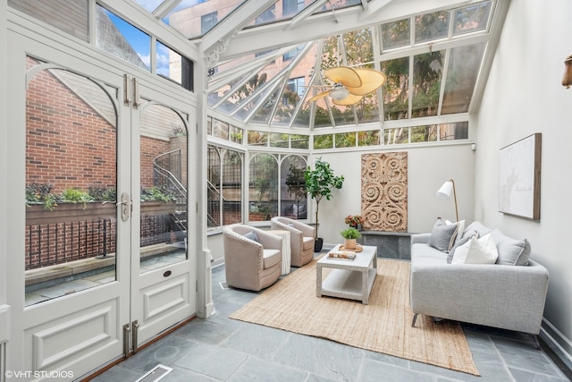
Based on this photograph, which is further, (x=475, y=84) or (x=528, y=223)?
(x=475, y=84)

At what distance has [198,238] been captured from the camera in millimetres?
2977

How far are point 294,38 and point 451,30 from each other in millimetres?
2615

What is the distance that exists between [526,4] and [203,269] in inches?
183

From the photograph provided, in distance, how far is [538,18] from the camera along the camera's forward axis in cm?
283

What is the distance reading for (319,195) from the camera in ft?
21.4

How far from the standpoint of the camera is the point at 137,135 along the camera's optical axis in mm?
2346

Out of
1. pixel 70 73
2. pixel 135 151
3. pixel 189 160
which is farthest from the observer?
pixel 189 160

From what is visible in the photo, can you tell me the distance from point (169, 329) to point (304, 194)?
15.1 ft

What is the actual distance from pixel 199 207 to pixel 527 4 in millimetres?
4284

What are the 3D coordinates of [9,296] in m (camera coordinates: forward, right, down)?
(1.58, -1.59, 0.60)

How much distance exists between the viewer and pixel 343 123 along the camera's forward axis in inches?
259

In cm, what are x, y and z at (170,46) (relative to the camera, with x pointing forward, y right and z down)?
(263, -111, -138)

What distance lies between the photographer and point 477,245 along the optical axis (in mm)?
2750

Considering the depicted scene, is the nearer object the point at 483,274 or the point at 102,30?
the point at 102,30

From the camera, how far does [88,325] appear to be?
199cm

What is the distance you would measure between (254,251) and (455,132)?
15.9ft

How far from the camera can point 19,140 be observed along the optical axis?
1.63m

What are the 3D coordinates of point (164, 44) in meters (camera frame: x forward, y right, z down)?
(2.60, -1.15, -1.38)

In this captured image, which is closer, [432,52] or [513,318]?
[513,318]

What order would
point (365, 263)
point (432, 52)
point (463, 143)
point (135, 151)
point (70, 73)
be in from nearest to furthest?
point (70, 73) → point (135, 151) → point (365, 263) → point (432, 52) → point (463, 143)

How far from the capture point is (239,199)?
5992 millimetres

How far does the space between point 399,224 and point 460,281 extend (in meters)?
3.55
